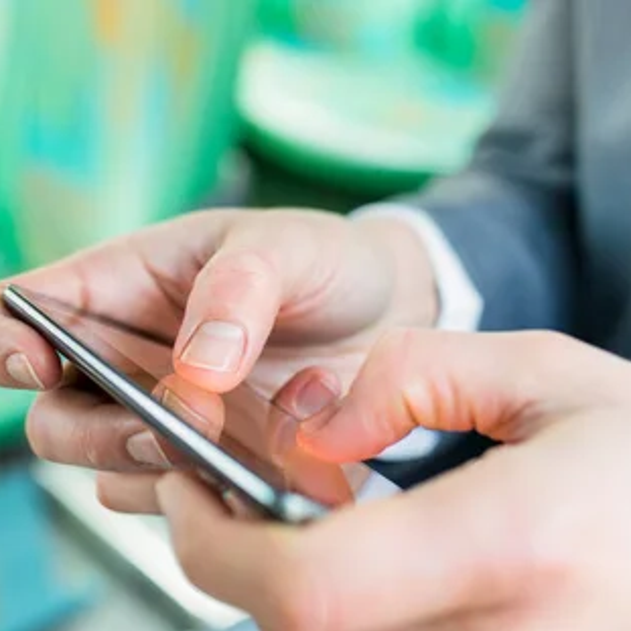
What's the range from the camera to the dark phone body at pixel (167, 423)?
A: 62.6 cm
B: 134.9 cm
A: 62.6 cm
